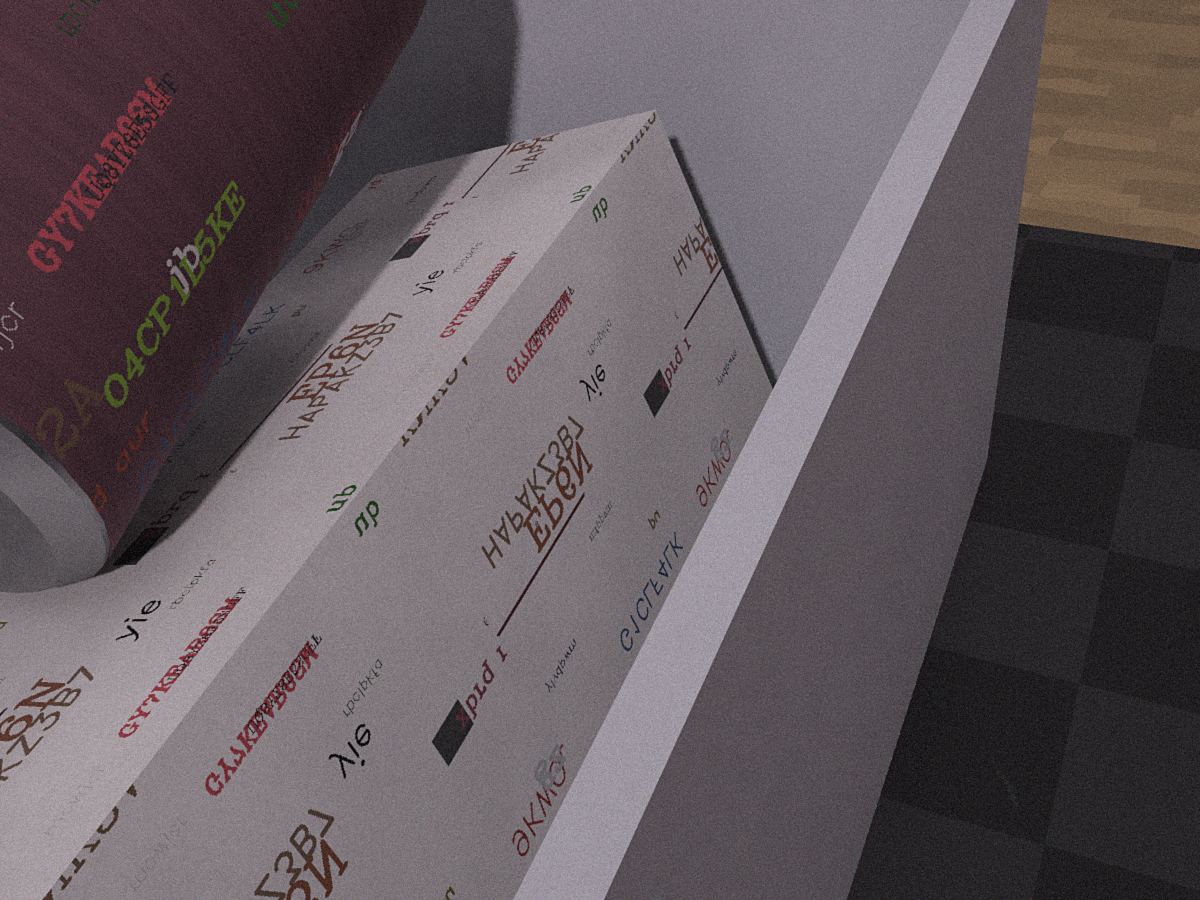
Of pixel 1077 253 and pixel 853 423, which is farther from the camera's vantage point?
pixel 1077 253

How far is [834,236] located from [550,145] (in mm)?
60

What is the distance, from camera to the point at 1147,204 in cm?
145.7

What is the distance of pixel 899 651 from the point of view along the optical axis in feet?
0.726

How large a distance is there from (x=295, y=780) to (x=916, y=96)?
0.523 ft

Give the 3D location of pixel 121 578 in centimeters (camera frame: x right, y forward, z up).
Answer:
(-6.3, 18.0, -1.7)

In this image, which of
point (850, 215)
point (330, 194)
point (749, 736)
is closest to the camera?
point (749, 736)

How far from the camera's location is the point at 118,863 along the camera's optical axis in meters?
0.140

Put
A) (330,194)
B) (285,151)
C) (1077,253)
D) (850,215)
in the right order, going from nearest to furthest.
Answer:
(285,151) → (850,215) → (330,194) → (1077,253)

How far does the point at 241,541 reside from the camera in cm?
17.5

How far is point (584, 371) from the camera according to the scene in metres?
0.216

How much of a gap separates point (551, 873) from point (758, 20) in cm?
18.7

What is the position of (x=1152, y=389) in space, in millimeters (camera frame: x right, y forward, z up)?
(124, 310, 14)

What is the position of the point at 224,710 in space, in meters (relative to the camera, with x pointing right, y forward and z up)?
(-0.042, 0.152, -0.029)

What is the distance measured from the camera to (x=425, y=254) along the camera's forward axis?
23.0cm

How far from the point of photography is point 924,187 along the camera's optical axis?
0.158m

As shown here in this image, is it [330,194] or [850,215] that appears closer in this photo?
[850,215]

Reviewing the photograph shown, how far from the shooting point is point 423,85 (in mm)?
285

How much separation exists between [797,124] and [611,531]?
89mm

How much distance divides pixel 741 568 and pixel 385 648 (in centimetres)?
7.2

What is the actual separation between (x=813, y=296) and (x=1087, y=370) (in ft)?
0.258

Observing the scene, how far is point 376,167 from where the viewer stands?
1.001 ft

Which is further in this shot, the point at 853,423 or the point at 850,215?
the point at 850,215
